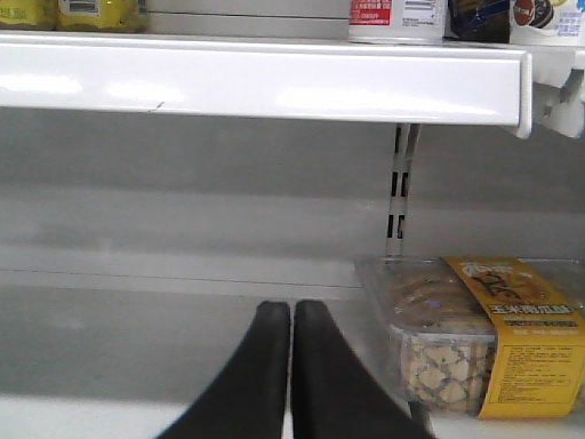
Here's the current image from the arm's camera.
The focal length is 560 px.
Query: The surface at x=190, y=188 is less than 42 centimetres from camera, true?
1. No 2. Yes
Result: 1.
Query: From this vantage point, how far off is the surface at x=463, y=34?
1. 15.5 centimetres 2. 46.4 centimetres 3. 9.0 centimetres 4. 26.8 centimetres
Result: 2.
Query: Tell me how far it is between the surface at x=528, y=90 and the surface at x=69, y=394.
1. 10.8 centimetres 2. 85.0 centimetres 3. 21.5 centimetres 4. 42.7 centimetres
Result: 4.
